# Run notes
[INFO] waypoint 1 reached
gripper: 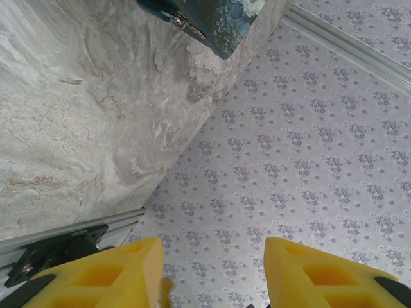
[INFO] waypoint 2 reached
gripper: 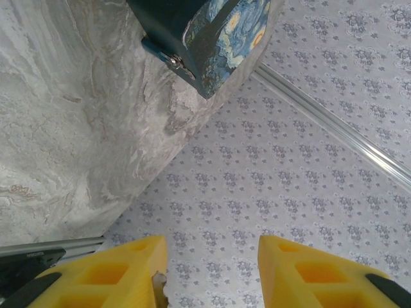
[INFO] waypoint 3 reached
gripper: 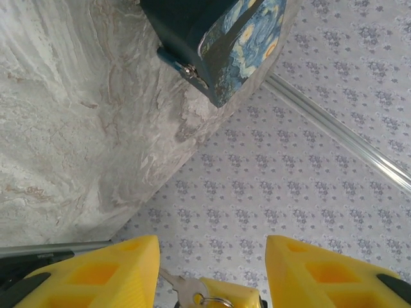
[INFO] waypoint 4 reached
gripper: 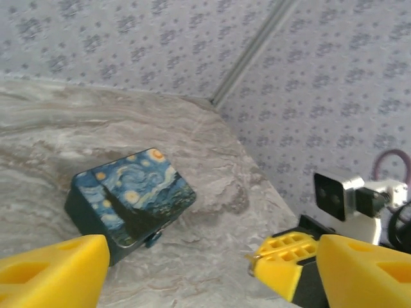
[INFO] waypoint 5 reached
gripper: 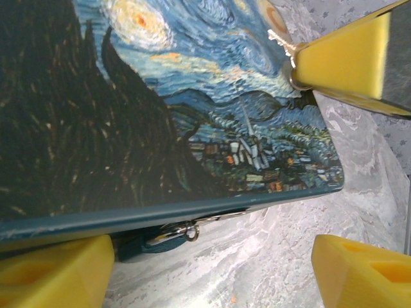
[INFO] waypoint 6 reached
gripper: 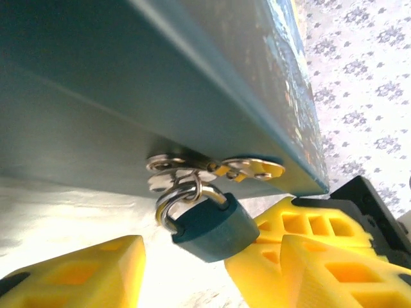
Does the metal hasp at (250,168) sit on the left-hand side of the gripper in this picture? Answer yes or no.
No.
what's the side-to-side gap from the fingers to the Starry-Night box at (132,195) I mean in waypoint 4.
About 0.120 metres left.
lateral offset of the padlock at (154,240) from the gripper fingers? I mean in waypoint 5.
0.023 metres left, roughly.
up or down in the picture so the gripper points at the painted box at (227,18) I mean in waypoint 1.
Up, in the camera frame.
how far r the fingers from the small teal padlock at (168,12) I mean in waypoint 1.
0.217 metres, roughly.
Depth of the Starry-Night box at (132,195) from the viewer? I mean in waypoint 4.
It's roughly 0.381 metres from the lens.
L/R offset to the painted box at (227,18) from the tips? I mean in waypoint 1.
Should be 0.014 metres right.
